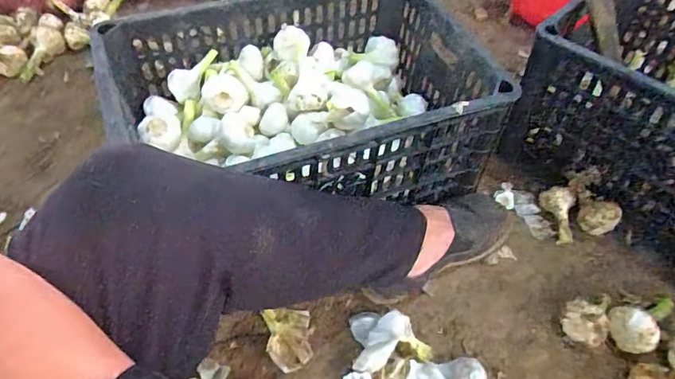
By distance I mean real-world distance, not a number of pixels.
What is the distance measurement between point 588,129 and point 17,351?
654 mm

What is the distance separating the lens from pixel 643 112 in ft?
1.85

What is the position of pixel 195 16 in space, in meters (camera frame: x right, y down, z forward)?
(-0.186, -0.227, 0.621)

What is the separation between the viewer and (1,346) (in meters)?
0.23

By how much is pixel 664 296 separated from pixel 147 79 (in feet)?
2.37

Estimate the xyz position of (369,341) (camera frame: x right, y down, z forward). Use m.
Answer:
(0.039, 0.183, 0.572)

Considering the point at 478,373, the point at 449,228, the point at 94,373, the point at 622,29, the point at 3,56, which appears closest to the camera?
the point at 94,373

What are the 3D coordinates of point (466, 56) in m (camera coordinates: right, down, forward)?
(0.171, -0.177, 0.629)

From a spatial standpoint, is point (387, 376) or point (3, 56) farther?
point (3, 56)

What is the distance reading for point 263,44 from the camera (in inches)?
26.44

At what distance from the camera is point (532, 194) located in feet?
2.31

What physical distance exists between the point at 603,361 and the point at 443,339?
0.591 feet

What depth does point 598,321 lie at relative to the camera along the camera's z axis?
52.6cm

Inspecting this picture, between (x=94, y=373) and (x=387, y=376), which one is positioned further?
(x=387, y=376)

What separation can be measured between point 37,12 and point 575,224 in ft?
3.46

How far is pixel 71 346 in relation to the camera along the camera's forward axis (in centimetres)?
24.7

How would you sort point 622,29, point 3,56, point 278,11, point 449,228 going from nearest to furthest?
point 449,228
point 278,11
point 622,29
point 3,56

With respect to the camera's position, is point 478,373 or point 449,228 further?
point 449,228

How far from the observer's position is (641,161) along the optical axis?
59.9 cm

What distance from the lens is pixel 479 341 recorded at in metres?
0.57

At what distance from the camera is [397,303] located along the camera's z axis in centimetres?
60.6

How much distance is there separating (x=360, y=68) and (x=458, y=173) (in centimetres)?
20.5

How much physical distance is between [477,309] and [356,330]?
156 millimetres
